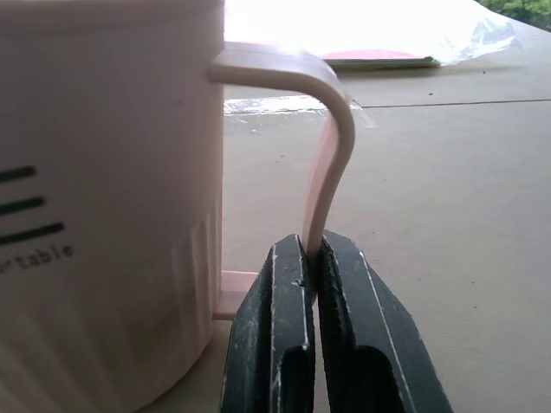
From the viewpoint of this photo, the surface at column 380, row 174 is 20.7cm away.
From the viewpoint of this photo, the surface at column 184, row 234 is 7.6cm away.
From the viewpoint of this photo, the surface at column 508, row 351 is 11.5cm away.
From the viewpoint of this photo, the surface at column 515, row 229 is 16.9cm away.
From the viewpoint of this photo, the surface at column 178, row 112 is 6.4cm away.
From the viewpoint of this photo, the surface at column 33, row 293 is 6.2cm away.
